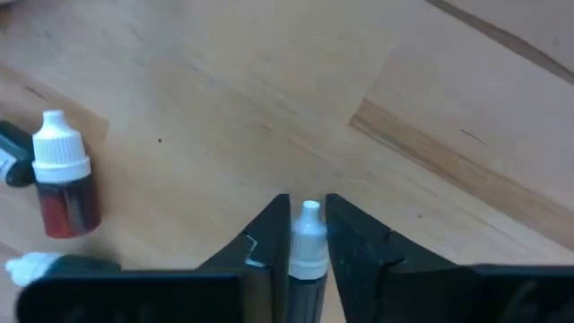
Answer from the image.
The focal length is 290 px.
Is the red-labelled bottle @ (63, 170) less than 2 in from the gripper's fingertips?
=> no
